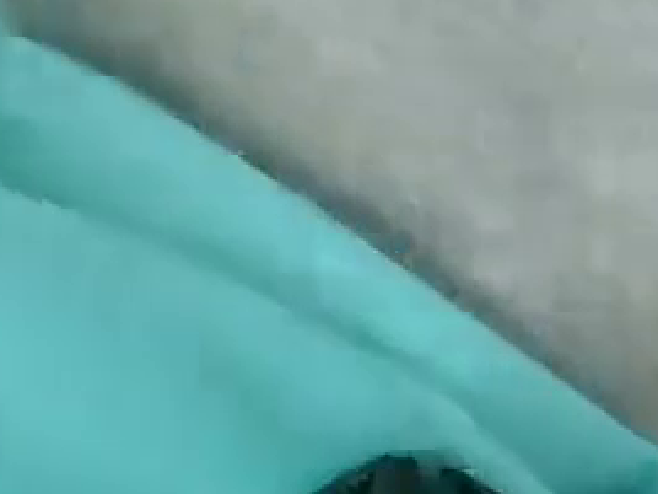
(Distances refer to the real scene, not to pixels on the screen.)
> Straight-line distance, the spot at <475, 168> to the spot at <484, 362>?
Around 24 millimetres, point to point.
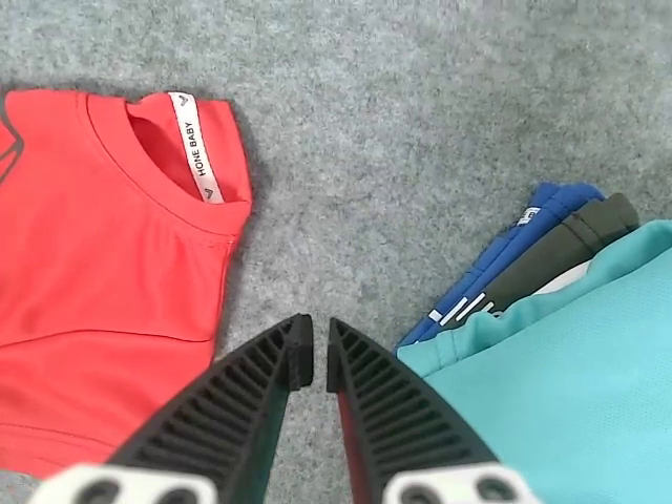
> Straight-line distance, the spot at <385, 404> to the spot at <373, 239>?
Around 159 millimetres, point to point.
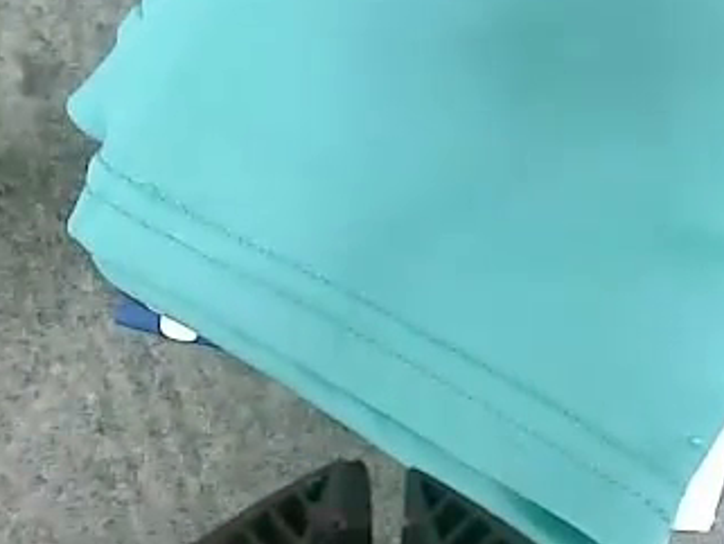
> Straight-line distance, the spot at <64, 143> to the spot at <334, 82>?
Around 103 millimetres, point to point.
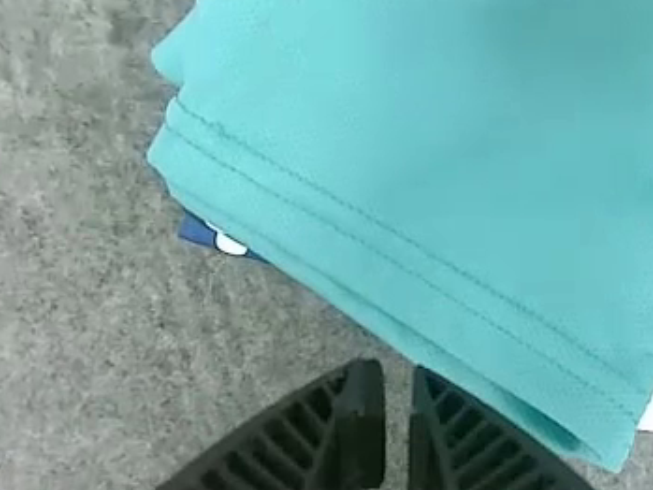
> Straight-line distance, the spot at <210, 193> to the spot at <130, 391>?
Around 94 millimetres, point to point.
